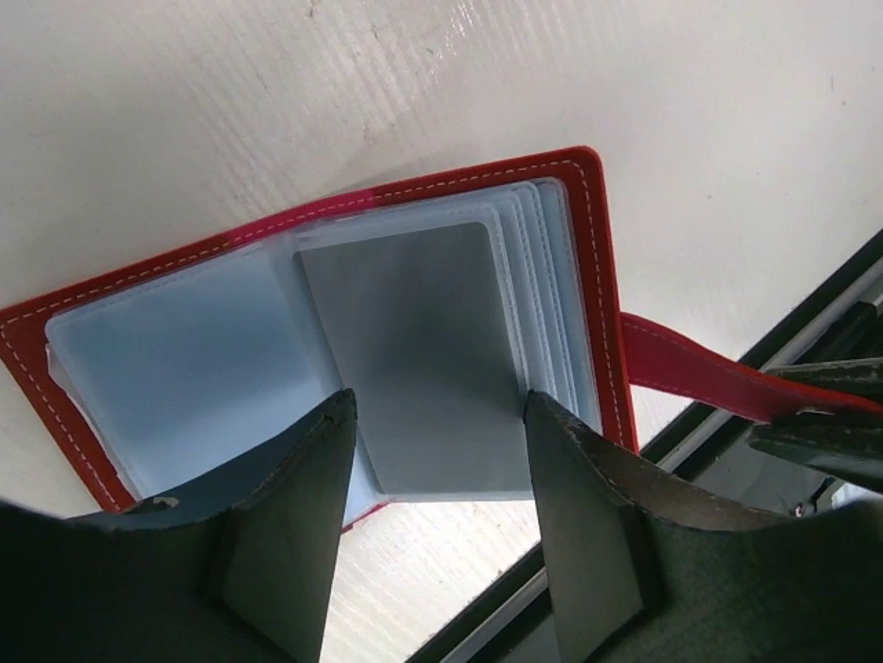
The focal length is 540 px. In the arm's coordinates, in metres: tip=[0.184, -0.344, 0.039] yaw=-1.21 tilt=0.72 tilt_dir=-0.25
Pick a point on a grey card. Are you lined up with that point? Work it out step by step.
Grey card: pixel (409, 304)
Spot straight below the gripper: (433, 398)
Error right in the image ≈ -0.006 m
Error up in the image ≈ 0.028 m
Image right, in the arm's axes = (cos(yaw), sin(yaw)) = (cos(-1.21), sin(-1.21)) = (0.353, -0.936)
Image up, in the arm's axes = (-sin(yaw), cos(yaw)) = (0.936, 0.353)
Move = error right × image right + error up × image up = -0.006 × (0.353, -0.936) + 0.028 × (0.936, 0.353) = (0.024, 0.015) m
Goal = tip + move = (0.184, -0.344) + (0.024, 0.015) = (0.208, -0.329) m
Distance to move = √(0.024² + 0.015²) = 0.028 m
Lined up (within 0.02 m)? 0.028 ≥ 0.02, so no
